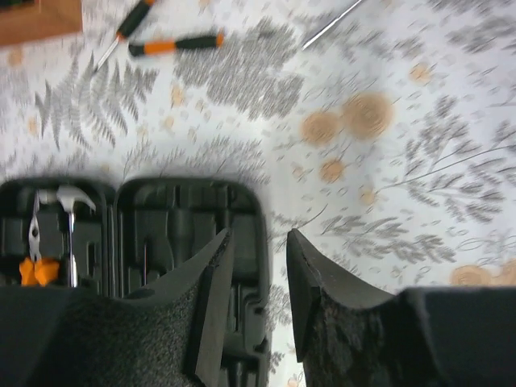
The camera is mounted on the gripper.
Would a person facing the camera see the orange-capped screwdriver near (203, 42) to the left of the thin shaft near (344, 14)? no
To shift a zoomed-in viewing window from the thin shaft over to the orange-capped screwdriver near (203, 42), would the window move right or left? left
